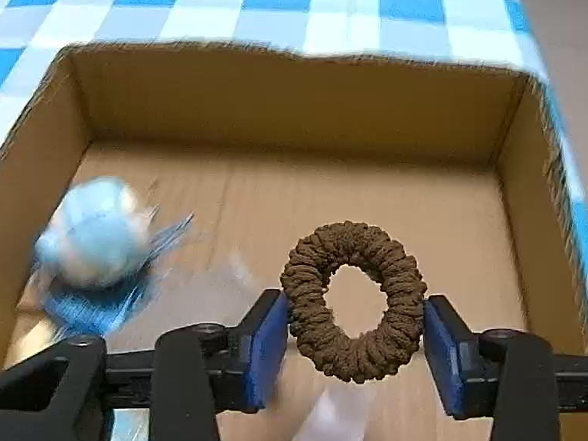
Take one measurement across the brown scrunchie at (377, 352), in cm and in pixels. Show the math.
Actual span ≈ 4.7 cm
Opposite edges: (341, 223), (371, 379)
Span in the image = sqrt((371 - 341)^2 + (379 - 223)^2) = 159 px
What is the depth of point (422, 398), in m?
0.229
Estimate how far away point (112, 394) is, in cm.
9.2
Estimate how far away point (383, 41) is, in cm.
41.2
